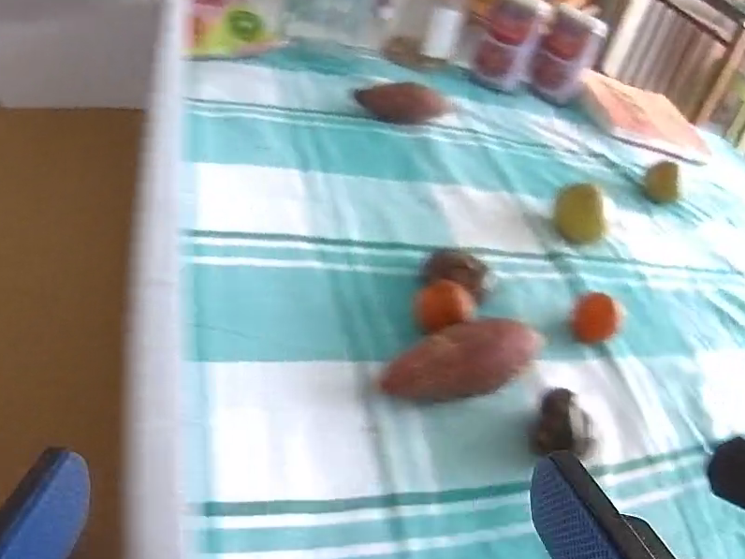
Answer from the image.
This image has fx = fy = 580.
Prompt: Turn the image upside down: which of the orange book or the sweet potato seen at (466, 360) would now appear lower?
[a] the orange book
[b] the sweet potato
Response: [a] the orange book

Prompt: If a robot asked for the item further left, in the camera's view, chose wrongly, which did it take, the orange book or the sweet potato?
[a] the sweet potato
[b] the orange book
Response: [b] the orange book

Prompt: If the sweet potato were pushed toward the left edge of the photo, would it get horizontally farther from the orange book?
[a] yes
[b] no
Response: [a] yes

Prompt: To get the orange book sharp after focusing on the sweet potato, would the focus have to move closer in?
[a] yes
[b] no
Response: [b] no

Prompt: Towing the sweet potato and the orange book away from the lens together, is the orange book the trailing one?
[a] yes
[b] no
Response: [b] no

